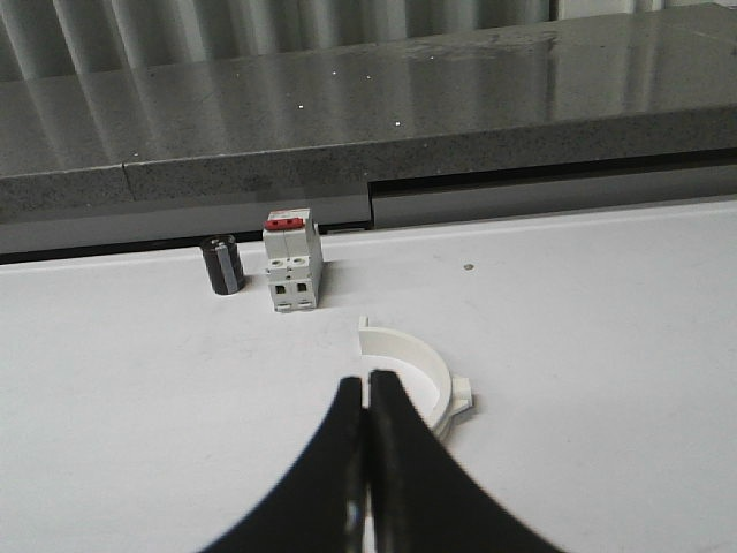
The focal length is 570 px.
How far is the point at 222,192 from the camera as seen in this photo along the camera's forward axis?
55.1cm

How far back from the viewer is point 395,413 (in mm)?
95

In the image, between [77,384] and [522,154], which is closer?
[77,384]

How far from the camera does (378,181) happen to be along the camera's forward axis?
1.786 ft

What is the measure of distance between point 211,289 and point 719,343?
15.61 inches

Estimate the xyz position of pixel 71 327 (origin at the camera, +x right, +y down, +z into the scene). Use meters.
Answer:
(-0.247, 0.055, 0.482)

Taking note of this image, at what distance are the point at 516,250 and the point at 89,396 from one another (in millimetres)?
365

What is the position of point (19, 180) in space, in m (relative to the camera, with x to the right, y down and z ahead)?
(-0.330, -0.079, 0.546)

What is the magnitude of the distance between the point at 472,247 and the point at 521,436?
9.07 inches

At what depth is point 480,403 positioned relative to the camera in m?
0.355

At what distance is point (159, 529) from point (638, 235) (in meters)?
0.443

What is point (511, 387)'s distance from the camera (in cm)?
36.3

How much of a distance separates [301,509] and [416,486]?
0.015 metres

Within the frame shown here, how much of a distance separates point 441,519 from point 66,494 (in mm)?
335

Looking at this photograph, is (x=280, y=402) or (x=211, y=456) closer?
(x=211, y=456)

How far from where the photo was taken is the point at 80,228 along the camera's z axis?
0.592m

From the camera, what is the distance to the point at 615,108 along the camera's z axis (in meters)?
0.531

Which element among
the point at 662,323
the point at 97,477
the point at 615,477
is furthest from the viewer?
the point at 662,323

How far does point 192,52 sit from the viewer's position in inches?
41.75

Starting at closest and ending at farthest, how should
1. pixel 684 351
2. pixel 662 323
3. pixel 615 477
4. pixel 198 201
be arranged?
pixel 615 477
pixel 684 351
pixel 662 323
pixel 198 201

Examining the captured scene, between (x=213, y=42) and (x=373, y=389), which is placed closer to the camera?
(x=373, y=389)

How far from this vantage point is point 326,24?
1.023 meters

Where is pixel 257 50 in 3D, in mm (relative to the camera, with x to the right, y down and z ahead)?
(-198, -393, 1052)
